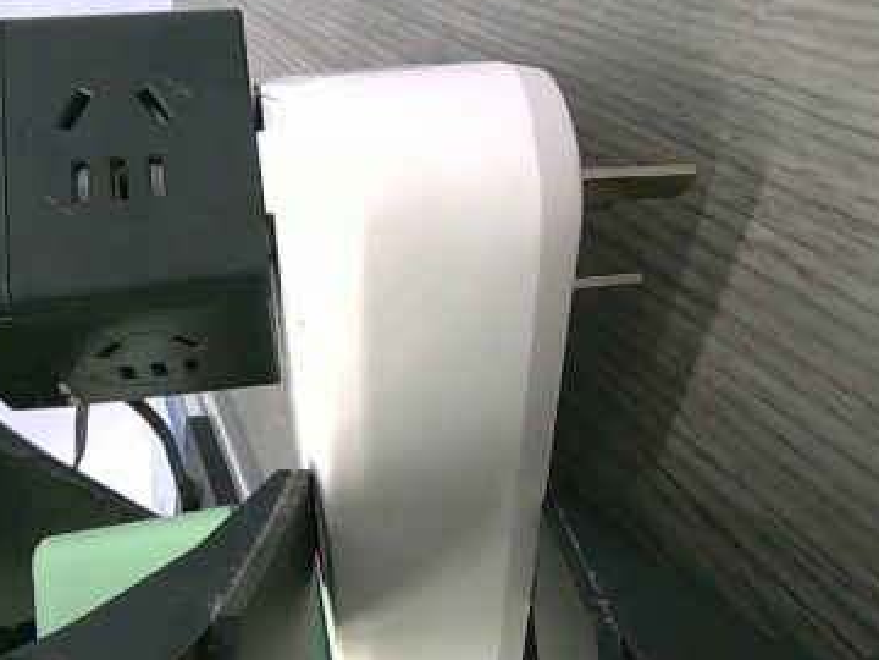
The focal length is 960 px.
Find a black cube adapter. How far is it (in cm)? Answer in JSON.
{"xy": [86, 182], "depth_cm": 16.4}
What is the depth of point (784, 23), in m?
0.110
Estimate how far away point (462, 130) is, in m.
0.107
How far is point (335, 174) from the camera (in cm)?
10.6
